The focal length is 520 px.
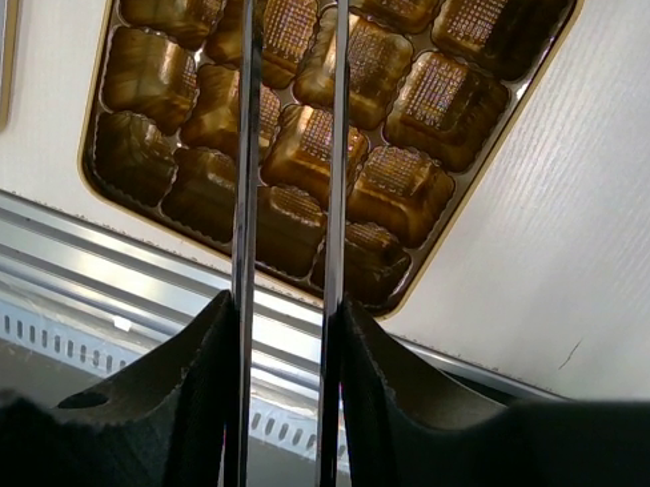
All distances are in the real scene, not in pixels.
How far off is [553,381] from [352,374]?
28.4 cm

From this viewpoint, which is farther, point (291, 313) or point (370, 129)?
point (291, 313)

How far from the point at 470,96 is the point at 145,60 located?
0.495ft

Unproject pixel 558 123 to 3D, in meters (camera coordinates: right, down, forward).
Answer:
(0.117, -0.060, 0.266)

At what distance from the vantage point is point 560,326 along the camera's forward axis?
315 millimetres

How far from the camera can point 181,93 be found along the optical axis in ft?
0.829

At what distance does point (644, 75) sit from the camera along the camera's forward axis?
250 mm

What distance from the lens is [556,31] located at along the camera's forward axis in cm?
20.1

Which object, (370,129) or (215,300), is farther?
(370,129)

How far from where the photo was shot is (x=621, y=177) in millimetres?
272

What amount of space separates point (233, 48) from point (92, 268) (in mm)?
201

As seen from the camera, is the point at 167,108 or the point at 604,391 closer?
the point at 167,108

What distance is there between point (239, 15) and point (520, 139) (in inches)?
6.01

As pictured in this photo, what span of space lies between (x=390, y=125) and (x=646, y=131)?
13.0 cm

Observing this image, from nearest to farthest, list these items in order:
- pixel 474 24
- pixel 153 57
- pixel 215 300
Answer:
pixel 215 300
pixel 474 24
pixel 153 57

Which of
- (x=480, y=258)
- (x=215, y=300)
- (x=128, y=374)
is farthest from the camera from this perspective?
(x=480, y=258)

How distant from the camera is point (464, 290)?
0.315 metres

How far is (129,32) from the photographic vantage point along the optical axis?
0.755ft

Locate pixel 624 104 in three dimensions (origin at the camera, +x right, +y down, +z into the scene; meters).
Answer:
(0.144, -0.067, 0.257)

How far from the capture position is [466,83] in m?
0.229

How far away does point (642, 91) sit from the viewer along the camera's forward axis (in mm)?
253

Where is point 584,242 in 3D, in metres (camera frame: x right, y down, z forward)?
(0.140, 0.000, 0.290)

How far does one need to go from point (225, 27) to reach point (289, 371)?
0.231 metres
